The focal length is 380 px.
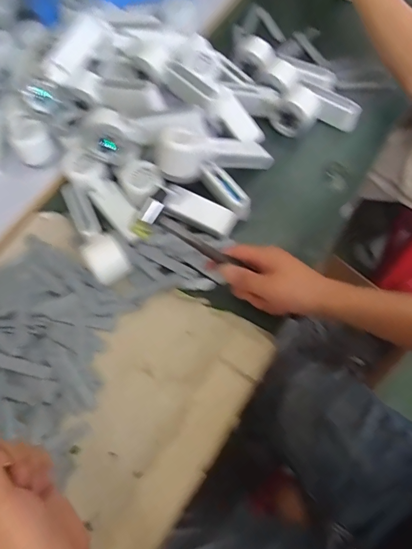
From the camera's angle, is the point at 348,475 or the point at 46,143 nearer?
the point at 348,475

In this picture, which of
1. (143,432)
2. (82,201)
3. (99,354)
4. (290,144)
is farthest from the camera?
(290,144)

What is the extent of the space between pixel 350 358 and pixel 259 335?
71.6cm

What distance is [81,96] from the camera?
55.3 cm

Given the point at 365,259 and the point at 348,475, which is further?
the point at 365,259

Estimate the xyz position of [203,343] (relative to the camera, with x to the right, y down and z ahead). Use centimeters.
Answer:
(-0.3, 8.6, 47.4)

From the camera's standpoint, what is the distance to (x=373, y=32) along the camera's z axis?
571 millimetres

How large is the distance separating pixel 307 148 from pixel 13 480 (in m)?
0.56

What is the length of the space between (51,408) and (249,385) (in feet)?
0.77

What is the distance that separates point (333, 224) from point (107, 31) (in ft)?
1.44

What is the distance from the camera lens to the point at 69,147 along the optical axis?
582 millimetres

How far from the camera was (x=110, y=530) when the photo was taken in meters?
0.40

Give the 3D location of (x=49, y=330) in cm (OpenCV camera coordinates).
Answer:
(-20.1, 7.2, 48.6)

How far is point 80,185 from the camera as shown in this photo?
22.00 inches

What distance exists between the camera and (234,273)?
44.2 centimetres

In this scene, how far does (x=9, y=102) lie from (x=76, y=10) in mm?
193

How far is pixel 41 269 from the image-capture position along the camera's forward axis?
0.53m

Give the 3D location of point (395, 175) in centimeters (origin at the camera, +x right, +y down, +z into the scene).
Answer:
(41.6, -21.8, 83.2)

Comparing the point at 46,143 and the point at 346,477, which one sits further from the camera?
the point at 46,143

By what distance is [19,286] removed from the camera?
20.24 inches

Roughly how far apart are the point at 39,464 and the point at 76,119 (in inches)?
18.06

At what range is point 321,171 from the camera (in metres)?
0.57

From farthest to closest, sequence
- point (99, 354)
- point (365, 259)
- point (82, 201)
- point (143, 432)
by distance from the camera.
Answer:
point (365, 259)
point (82, 201)
point (99, 354)
point (143, 432)
